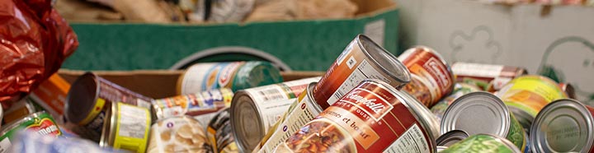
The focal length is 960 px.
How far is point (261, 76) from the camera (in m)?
1.23
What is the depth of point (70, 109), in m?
1.21
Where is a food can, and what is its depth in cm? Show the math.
Position in the image: (227, 76)
Edge pixels: (178, 81), (280, 71)
Apparent span = sqrt((280 - 178)**2 + (81 - 71)**2) = 102 px
Real span ~ 13.2 cm
Depth = focal length * real span / apparent span = 960 * 13.2 / 102 = 124.2 cm
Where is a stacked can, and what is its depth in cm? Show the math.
Position in the image: (427, 75)
Edge pixels: (414, 47), (439, 99)
Apparent span = sqrt((439 - 414)**2 + (99 - 47)**2) = 58 px
Real span ~ 7.0 cm
Depth = focal length * real span / apparent span = 960 * 7.0 / 58 = 115.9 cm
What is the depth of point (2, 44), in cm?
107.4
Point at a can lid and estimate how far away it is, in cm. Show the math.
Position in the image: (477, 114)
Edge pixels: (444, 114), (509, 114)
Apparent span = 509 - 444 = 65 px
Real span ~ 6.9 cm
Depth = focal length * real span / apparent span = 960 * 6.9 / 65 = 101.9 cm
